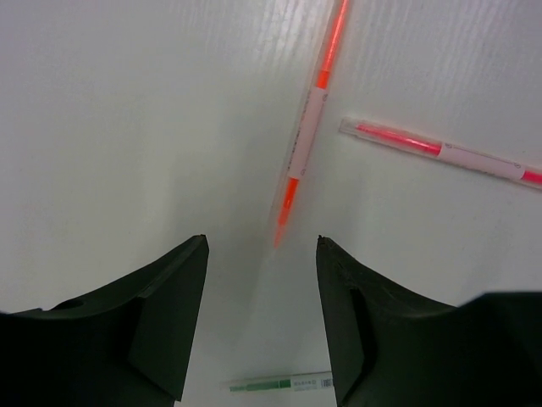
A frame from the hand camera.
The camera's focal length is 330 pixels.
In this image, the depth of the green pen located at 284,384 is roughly 24.1 centimetres.
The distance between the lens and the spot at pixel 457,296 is 21.1 centimetres.
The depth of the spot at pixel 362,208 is 19.4 centimetres.
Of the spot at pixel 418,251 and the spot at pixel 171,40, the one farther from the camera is the spot at pixel 418,251.
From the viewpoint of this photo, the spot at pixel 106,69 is 17.3 centimetres away.
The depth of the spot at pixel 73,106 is 18.0 centimetres.
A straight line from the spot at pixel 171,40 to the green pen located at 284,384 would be 23.5 centimetres long.
